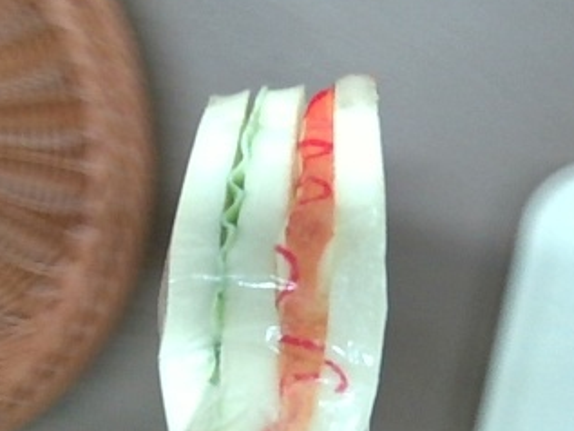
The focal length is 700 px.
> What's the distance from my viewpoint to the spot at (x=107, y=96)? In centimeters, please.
approx. 27.2 cm
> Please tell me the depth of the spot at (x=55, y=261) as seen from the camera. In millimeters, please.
approx. 330 mm
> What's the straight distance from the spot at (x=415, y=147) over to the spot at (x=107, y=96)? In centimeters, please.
approx. 13.8 cm
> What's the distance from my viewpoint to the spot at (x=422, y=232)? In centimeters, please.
approx. 33.1 cm
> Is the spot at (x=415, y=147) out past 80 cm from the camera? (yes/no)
no
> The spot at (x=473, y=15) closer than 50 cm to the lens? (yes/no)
yes
